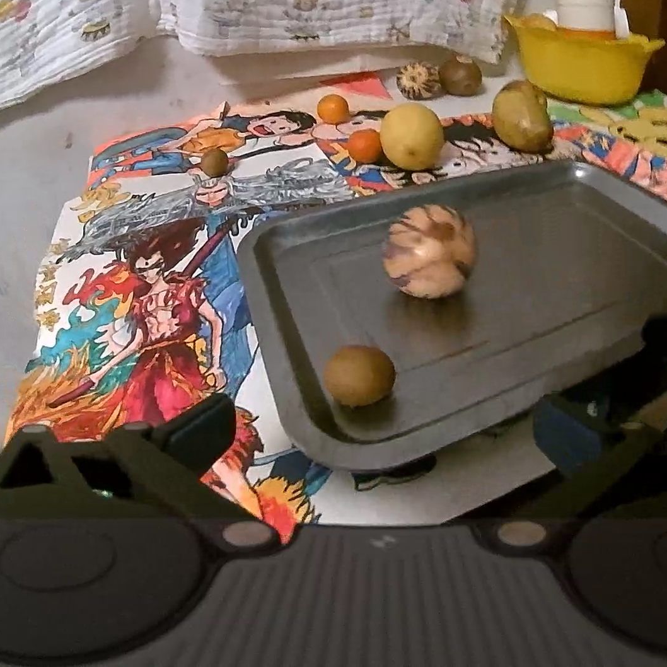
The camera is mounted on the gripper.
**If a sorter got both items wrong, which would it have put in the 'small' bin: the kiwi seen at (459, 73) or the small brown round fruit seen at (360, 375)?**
The kiwi.

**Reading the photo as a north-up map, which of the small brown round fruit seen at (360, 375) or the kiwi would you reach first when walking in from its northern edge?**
The kiwi.

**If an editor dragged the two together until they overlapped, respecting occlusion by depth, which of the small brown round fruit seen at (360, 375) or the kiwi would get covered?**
The kiwi.

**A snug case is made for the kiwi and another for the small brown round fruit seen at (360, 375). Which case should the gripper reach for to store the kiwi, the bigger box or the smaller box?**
The bigger box.

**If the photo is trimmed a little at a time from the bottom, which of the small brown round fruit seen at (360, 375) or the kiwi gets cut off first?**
The small brown round fruit.

